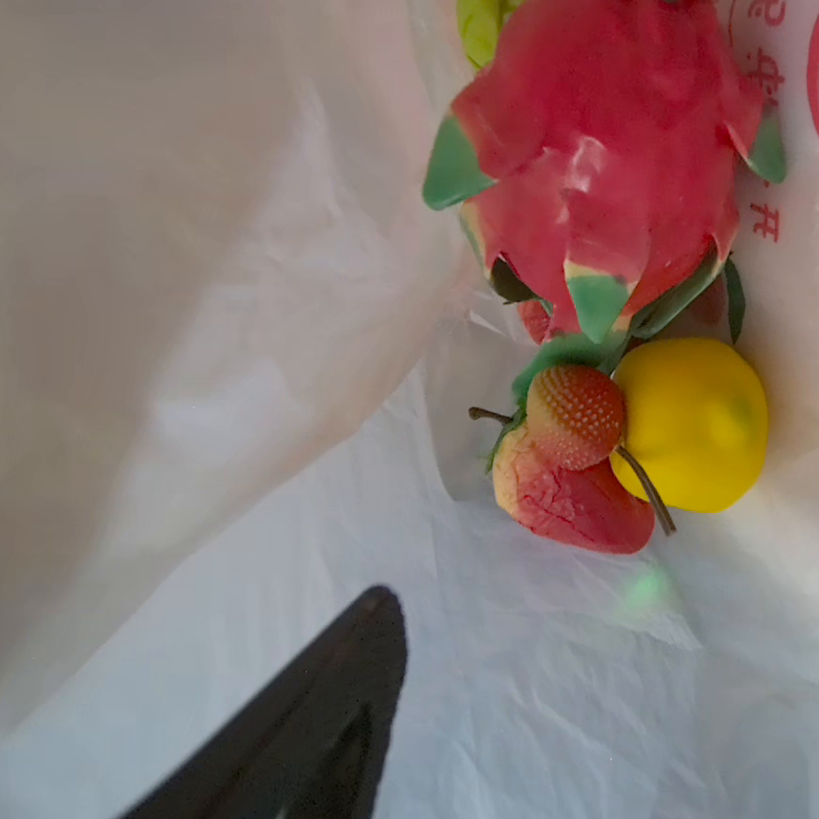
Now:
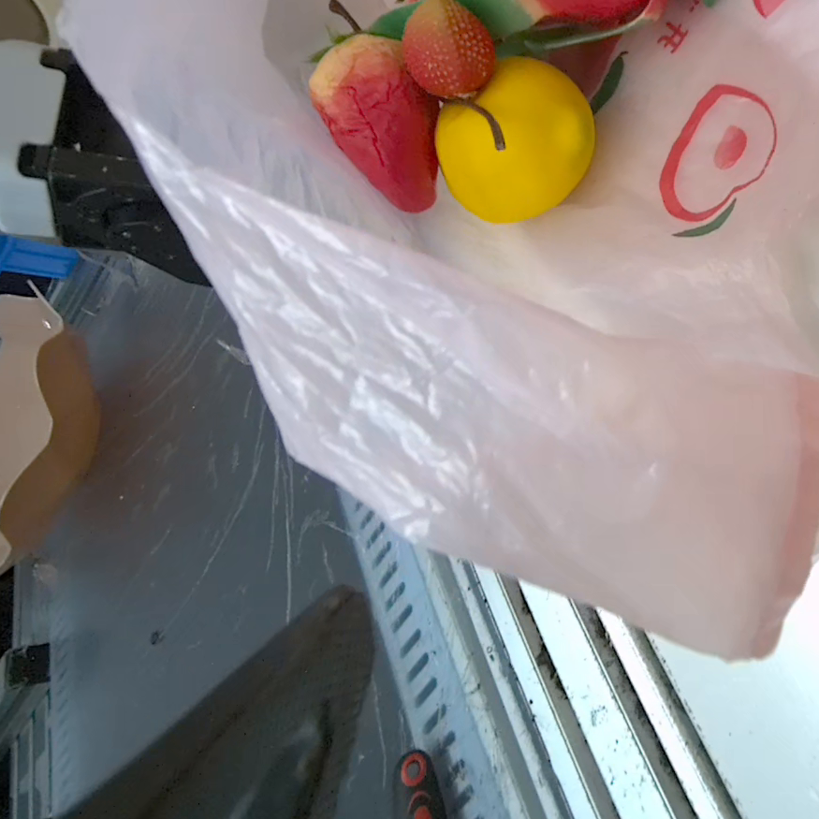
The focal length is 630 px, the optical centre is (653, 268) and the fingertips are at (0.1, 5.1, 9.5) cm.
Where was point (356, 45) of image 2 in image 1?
[508, 451]
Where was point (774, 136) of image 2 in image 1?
out of view
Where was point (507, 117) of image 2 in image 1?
[660, 456]
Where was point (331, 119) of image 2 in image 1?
[530, 526]
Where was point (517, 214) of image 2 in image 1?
[729, 510]
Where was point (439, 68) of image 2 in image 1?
[577, 459]
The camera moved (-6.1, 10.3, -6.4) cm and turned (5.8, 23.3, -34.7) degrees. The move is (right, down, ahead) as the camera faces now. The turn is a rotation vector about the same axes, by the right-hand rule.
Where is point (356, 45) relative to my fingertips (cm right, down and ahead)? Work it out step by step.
Match in image 1: (508, 451)
Lens distortion: small
Without the rotation = (508, 451) rotated by (-5.8, -23.3, 34.7) degrees = (64, 334)
Shift in x = 64 - 356 = -292 px
Pixels from centre = 64 - 653 = -589 px
Depth = (focal length * move right - pixels from centre * move ahead) / shift = (630 * (-6.1) - (-589) * (-6.4)) / (-292) = (-3843 - 3769.6) / (-292) = -7612.6 / (-292) = 26.1 cm
Right of the camera ~ -12.4 cm
Down from the camera ~ -8.6 cm
From the fingertips = (right, down, depth) - fingertips = (-12.4, -8.6, 26.1) - (0.1, 5.1, 9.5) = (-12.5, -13.7, 16.6) cm
Would closing now pinch that exact spot? no
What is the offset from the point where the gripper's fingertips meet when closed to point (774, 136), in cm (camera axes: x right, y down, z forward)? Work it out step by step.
Match in image 1: out of view, so can't triangulate
Depth ~ 24.9 cm
Right of the camera ~ 4.8 cm
Down from the camera ~ -4.9 cm
From the fingertips = (right, down, depth) - fingertips = (4.8, -4.9, 24.9) - (0.1, 5.1, 9.5) = (4.7, -10.0, 15.4) cm
Would closing now pinch that exact spot? no
